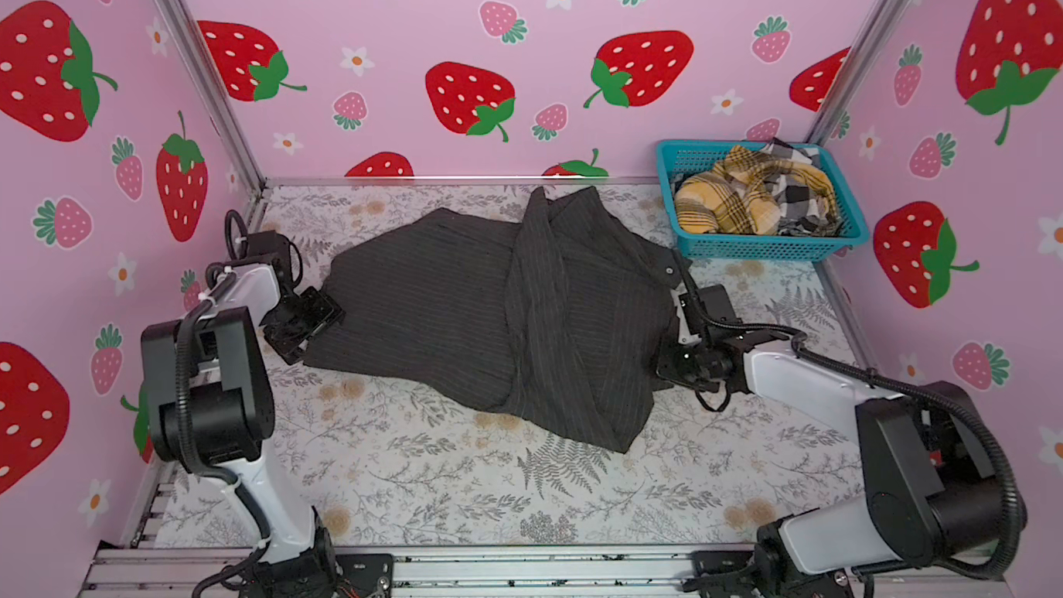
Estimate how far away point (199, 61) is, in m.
1.004
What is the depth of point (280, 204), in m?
1.200
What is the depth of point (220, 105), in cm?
108.1
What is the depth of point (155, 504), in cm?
84.2
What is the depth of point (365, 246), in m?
1.117
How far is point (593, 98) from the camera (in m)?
1.121
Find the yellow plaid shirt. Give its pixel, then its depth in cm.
(731, 197), 106.5 cm
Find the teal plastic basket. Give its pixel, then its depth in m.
(676, 157), 1.181 m
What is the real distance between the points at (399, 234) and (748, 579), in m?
0.797
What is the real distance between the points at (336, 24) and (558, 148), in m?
0.498
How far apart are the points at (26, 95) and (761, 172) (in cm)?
115.9
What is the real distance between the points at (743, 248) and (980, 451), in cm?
62.2
